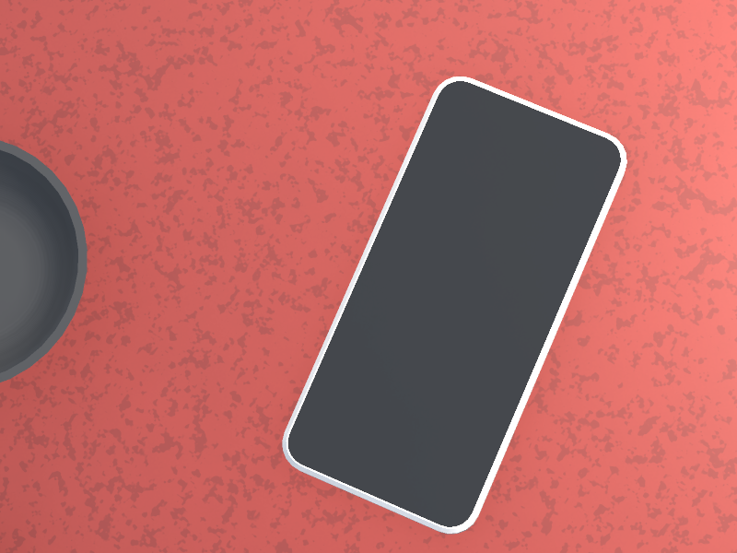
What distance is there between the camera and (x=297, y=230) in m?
0.72

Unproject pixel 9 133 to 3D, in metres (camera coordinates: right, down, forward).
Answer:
(-0.124, -0.050, 0.729)

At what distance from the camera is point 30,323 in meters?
0.71

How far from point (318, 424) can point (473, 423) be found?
0.05 m

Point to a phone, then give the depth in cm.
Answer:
(454, 304), 70.0 cm

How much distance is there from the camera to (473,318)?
69.9cm

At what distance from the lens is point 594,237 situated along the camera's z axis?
701mm

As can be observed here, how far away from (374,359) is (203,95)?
0.11 m

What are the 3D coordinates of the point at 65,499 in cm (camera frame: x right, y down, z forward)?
(-10.2, 7.5, 70.8)

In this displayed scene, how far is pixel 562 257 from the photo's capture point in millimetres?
700

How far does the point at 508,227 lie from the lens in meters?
0.70

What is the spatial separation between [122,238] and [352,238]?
0.259 ft

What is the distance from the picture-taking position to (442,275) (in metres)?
0.70

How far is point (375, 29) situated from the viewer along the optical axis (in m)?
0.72

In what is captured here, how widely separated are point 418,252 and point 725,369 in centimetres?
10.9
